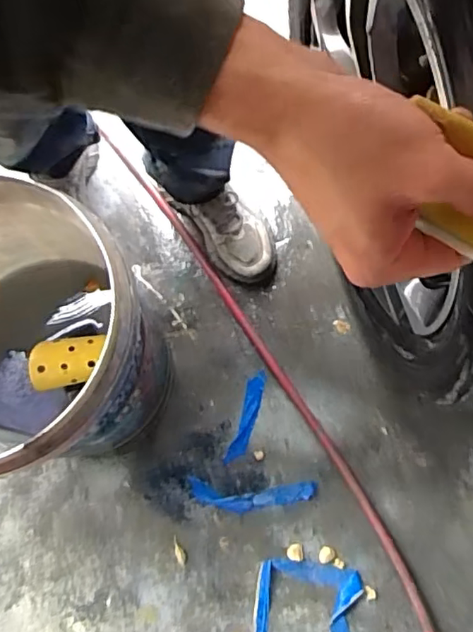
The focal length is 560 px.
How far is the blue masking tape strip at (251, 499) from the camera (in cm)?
83.6
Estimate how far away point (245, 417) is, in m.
0.87
